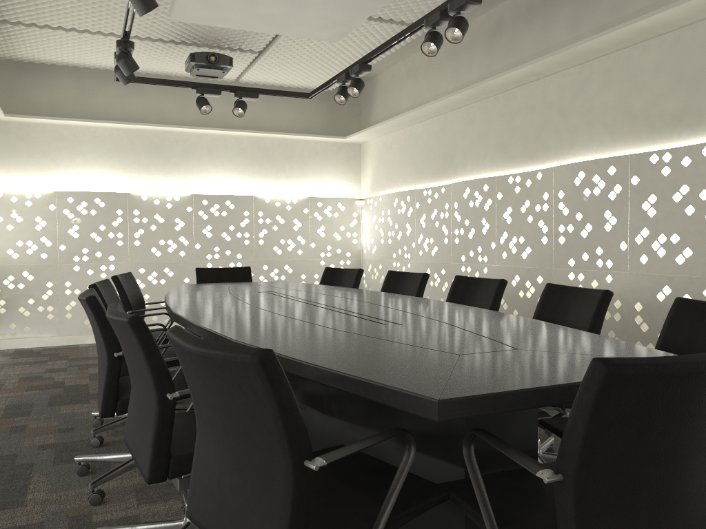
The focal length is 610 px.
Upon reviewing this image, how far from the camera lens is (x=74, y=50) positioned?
491 cm

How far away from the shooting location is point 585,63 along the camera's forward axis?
12.3 feet

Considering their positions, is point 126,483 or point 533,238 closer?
point 126,483

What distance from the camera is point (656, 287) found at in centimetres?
321

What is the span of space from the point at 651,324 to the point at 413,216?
266cm

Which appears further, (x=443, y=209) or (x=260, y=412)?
(x=443, y=209)

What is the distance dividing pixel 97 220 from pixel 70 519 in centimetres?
396

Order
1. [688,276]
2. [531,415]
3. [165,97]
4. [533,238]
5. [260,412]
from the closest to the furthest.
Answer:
[260,412] → [531,415] → [688,276] → [533,238] → [165,97]

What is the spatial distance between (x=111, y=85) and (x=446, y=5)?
390 centimetres

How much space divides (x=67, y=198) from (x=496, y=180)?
373cm

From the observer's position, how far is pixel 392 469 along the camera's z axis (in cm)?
148

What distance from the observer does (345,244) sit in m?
6.59

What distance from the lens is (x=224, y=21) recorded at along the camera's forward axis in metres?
3.35

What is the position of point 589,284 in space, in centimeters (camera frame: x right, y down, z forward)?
(142, 12, 367)

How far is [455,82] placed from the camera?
5.04 metres

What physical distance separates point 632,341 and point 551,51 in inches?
76.5

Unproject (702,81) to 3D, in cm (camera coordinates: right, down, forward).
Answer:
(173, -91, 303)

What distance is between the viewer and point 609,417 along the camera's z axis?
98 cm

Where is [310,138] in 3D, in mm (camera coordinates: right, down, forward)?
(-442, -1318, 6370)

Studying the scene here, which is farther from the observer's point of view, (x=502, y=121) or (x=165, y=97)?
(x=165, y=97)

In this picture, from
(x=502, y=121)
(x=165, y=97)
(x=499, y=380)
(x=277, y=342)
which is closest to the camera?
(x=499, y=380)

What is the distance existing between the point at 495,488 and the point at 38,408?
3006mm

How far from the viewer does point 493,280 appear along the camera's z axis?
9.83 feet
